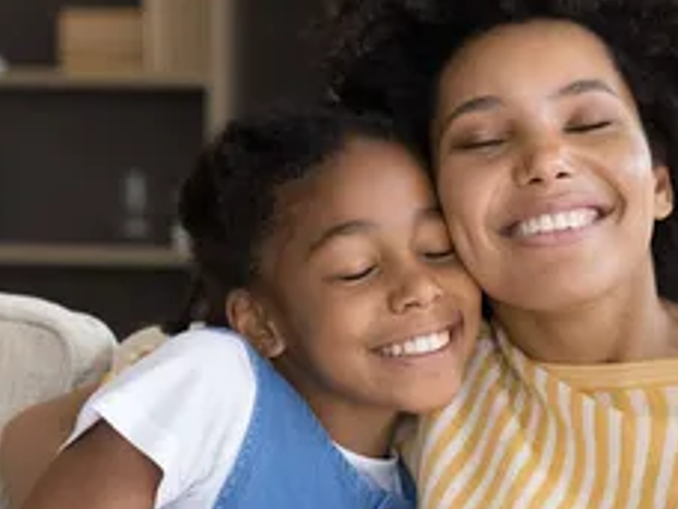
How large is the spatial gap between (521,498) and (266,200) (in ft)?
1.03

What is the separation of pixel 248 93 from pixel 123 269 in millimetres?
564

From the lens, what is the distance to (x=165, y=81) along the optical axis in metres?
5.15

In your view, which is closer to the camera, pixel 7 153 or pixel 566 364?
pixel 566 364

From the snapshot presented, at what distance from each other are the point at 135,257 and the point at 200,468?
143 inches

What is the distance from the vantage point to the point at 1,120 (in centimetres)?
564

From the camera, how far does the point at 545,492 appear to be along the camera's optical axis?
1.57 metres

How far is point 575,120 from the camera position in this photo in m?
1.63

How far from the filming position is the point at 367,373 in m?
1.61

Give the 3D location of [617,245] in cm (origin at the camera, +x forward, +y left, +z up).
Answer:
(160, -21, 1)

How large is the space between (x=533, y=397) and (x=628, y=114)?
23 centimetres

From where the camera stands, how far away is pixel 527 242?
1582mm

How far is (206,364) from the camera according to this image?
1.59 m

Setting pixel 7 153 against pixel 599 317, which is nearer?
pixel 599 317

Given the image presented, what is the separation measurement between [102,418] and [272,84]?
13.0ft

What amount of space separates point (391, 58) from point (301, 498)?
0.37 metres

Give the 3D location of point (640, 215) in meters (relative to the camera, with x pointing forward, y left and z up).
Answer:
(1.62, -0.23, 0.03)

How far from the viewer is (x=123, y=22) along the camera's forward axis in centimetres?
527

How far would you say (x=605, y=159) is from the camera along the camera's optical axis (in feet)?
5.29

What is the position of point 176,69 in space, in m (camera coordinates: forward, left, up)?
(5.24, 0.39, 0.44)

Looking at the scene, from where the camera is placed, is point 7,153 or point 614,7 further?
point 7,153
